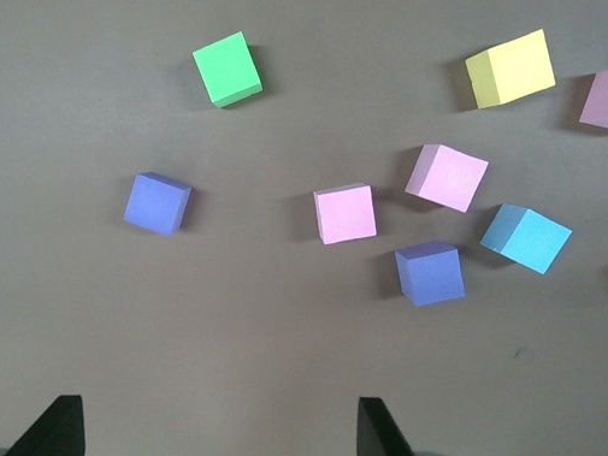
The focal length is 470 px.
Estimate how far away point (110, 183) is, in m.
0.62
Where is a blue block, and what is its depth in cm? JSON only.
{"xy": [519, 234], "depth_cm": 54.3}
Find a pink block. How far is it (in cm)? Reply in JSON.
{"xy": [447, 176], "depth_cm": 53.6}
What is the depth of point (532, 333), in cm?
62.9
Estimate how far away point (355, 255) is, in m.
0.62
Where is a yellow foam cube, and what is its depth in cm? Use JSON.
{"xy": [514, 69], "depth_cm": 50.9}
